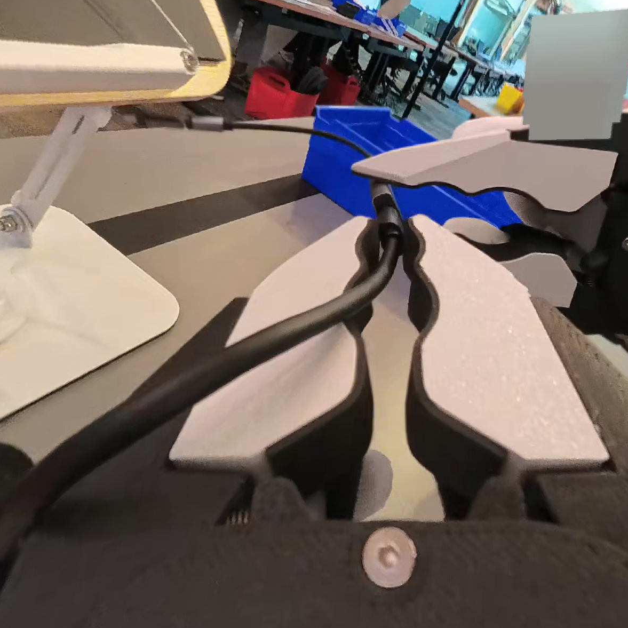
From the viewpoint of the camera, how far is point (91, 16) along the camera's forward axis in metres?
0.217

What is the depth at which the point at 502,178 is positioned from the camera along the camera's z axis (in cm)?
14.8

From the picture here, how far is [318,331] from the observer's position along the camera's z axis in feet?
0.270

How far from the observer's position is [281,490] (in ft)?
0.210

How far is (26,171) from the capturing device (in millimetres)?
416

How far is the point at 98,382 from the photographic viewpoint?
11.74 inches

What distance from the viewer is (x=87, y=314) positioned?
1.066 ft

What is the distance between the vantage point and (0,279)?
0.319 meters
